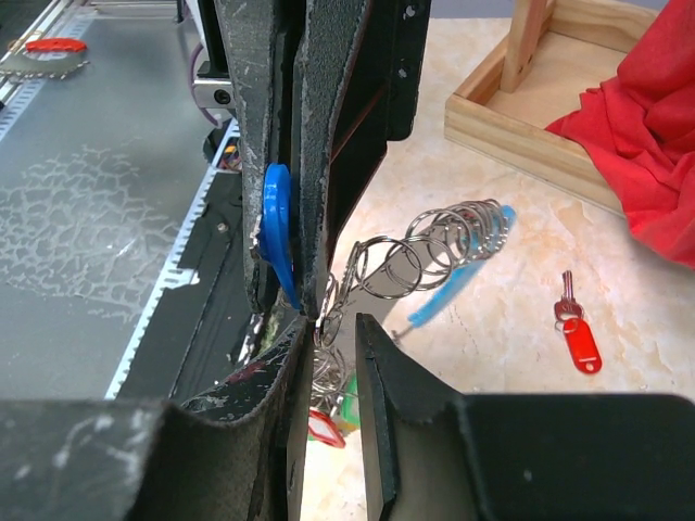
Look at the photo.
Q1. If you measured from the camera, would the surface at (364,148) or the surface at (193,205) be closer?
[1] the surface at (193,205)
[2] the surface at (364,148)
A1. 2

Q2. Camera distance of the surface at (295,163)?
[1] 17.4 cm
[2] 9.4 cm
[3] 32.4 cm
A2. 2

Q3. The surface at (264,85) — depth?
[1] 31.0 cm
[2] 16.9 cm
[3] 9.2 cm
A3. 3

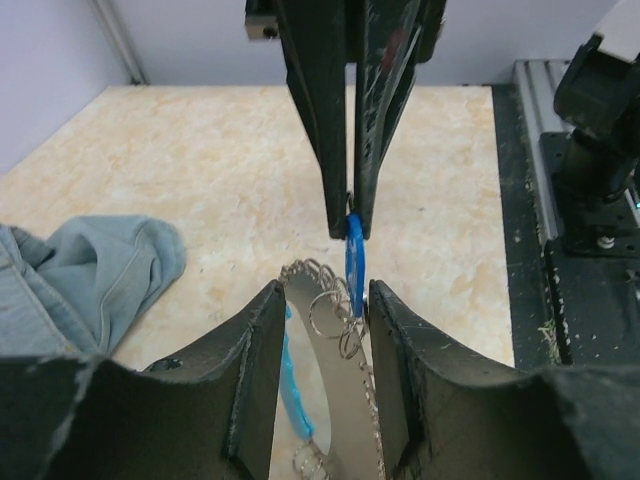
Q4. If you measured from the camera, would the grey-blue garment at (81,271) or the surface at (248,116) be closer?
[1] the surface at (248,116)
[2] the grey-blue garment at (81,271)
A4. 2

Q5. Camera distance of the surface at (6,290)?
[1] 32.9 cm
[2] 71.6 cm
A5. 1

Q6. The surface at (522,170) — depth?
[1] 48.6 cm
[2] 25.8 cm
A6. 1

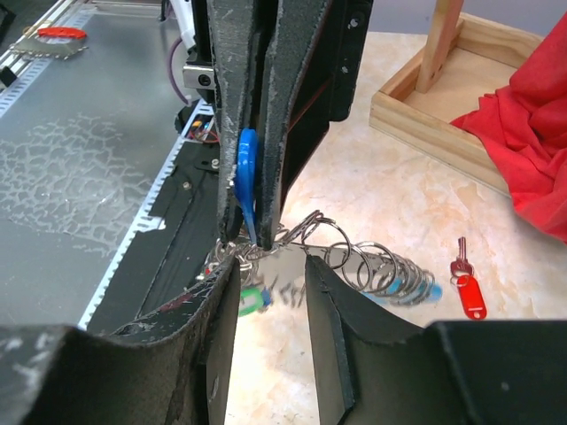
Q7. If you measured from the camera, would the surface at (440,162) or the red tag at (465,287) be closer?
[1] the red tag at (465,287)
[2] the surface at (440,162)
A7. 1

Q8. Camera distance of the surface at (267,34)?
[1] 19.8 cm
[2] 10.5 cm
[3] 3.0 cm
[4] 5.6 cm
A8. 2

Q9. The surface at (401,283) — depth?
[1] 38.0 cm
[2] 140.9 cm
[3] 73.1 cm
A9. 1

